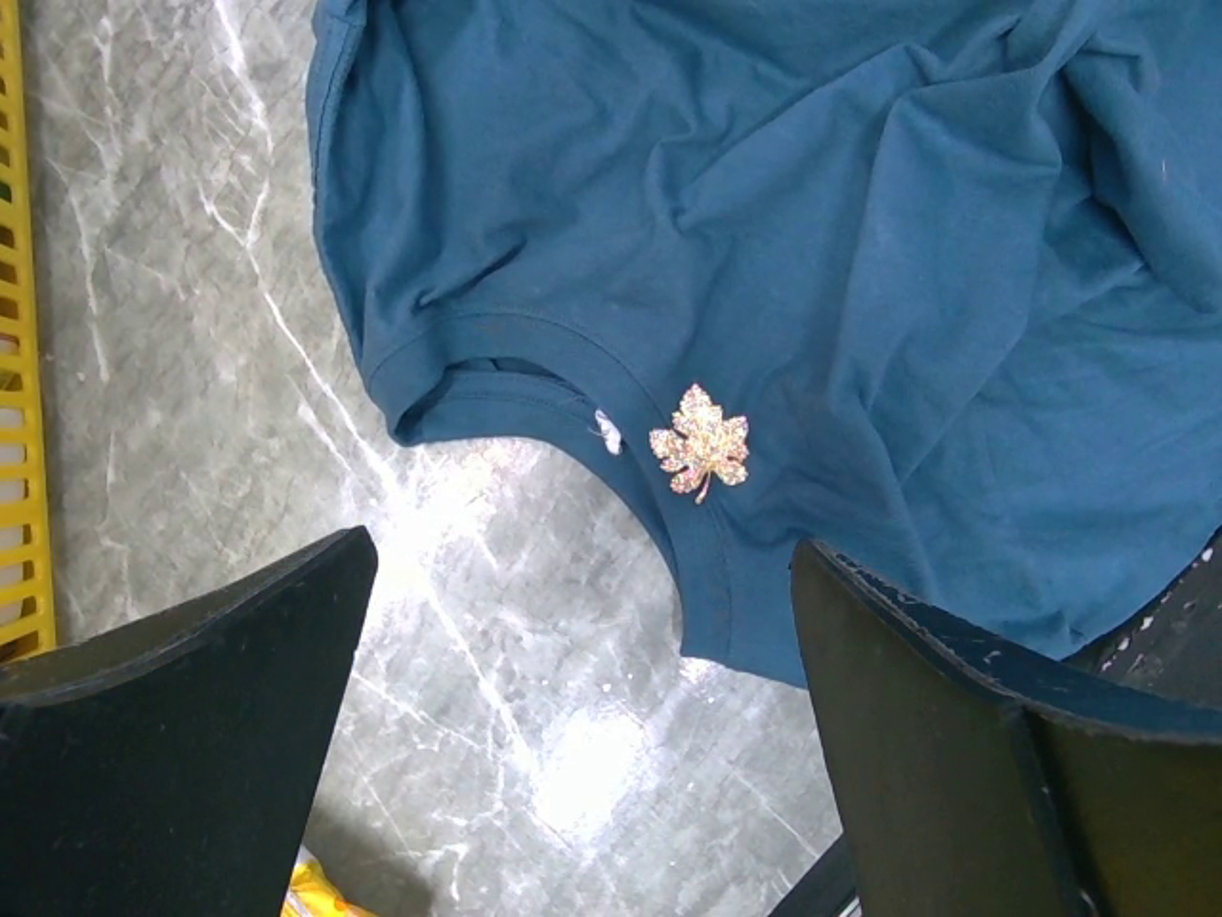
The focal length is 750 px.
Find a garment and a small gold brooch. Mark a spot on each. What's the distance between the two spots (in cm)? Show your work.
Garment: pixel (919, 230), depth ≈ 26.7 cm
Small gold brooch: pixel (707, 447), depth ≈ 30.2 cm
Offset in the image plane ≈ 10.6 cm
Depth offset = 30.2 − 26.7 = 3.5 cm
Distance = √(offset in the image plane² + depth offset²) = √(10.6² + 3.5²) = 11.2 cm
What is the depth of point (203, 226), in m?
0.315
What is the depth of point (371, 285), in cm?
28.4
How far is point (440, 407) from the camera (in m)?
0.300
